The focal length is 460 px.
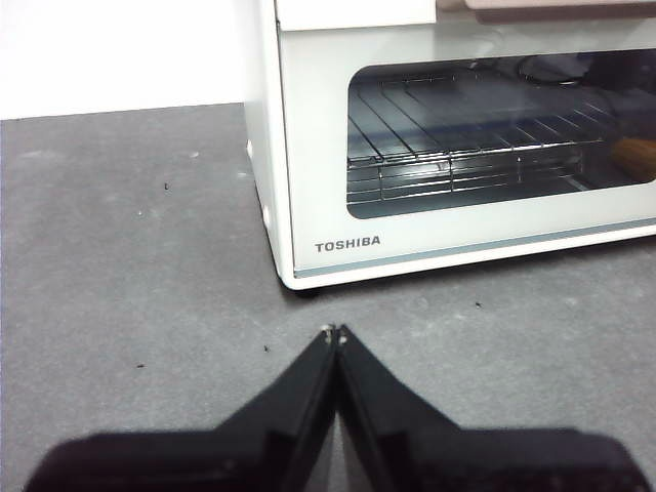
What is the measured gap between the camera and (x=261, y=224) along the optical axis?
1.337 ft

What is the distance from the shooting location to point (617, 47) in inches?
10.02

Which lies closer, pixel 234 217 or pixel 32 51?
pixel 234 217

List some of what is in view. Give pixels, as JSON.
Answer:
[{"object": "oven", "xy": [451, 144]}]

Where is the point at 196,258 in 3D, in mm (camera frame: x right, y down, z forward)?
(-109, 9, 364)

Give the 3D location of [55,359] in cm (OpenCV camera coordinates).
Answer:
(-16.7, 6.7, 27.9)

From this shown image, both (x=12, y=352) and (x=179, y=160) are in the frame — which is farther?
(x=179, y=160)

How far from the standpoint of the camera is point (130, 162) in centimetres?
52.2

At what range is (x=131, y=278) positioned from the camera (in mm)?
344

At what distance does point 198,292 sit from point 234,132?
1.065 feet

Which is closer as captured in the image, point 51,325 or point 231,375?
point 231,375

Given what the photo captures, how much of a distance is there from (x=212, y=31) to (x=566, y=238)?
0.559 m

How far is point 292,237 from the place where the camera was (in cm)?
27.1

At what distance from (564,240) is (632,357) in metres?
0.085

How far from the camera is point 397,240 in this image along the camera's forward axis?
28.7cm

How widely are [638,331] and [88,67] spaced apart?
2.318ft

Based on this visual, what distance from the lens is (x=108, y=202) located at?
1.451ft

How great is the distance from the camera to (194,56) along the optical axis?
26.43 inches
